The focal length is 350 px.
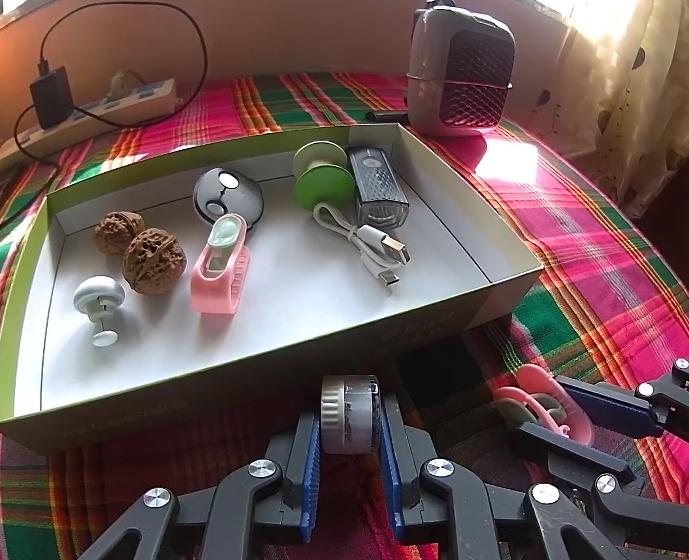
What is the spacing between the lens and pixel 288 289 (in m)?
0.161

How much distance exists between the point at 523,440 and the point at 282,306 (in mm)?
118

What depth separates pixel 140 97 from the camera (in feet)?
0.948

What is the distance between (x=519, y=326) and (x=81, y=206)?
26.3cm

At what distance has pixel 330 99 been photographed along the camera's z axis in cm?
35.7

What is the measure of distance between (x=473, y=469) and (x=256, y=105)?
0.370 metres

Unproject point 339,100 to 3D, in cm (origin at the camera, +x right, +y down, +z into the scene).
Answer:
(-0.6, -20.5, 35.8)

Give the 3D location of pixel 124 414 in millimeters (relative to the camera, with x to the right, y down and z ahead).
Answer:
(-74, 43, 92)

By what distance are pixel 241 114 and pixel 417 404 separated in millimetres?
312

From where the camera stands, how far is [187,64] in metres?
0.370

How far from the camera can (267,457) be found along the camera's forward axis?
0.081 metres

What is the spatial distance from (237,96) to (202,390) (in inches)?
14.29

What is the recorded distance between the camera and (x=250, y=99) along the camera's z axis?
13.54 inches

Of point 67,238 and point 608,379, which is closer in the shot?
point 608,379

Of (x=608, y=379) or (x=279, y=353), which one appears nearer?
(x=279, y=353)

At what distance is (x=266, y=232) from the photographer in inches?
7.33

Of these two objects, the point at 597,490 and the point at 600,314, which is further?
the point at 600,314

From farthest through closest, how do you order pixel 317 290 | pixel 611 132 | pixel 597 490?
pixel 611 132, pixel 317 290, pixel 597 490

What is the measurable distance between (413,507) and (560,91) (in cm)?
76.6

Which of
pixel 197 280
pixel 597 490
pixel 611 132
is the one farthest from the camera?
pixel 611 132

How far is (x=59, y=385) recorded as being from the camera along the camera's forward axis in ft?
0.364

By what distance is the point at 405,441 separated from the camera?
86 millimetres

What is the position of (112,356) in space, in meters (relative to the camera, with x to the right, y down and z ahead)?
(-0.103, 0.031, 0.125)
